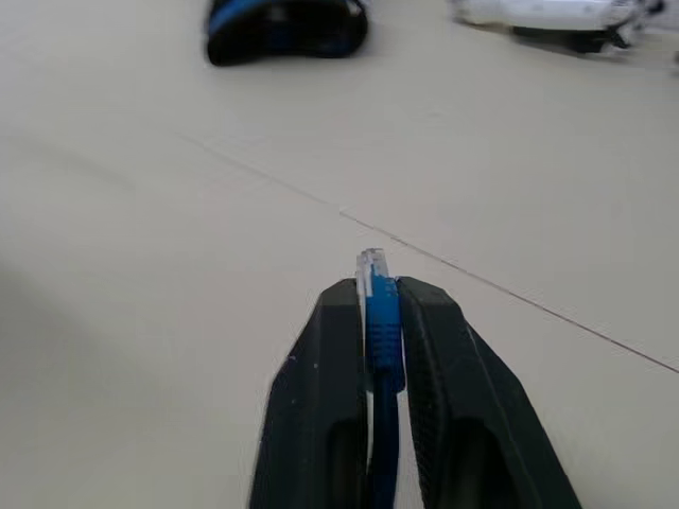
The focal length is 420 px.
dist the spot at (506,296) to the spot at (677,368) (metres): 0.07
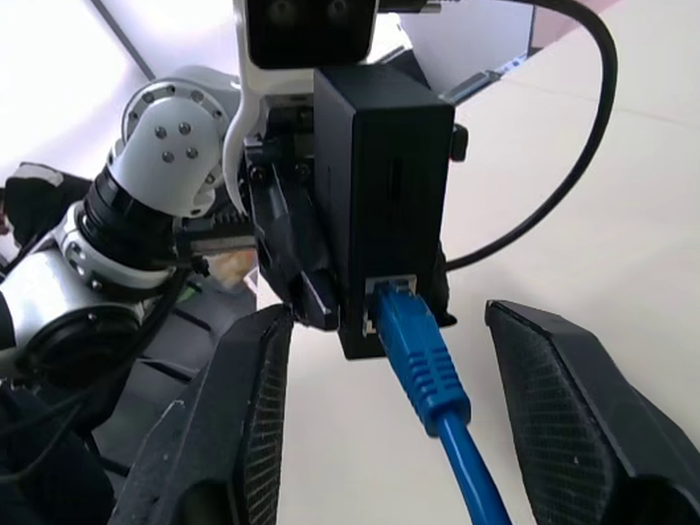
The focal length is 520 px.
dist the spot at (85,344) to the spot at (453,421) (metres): 0.26
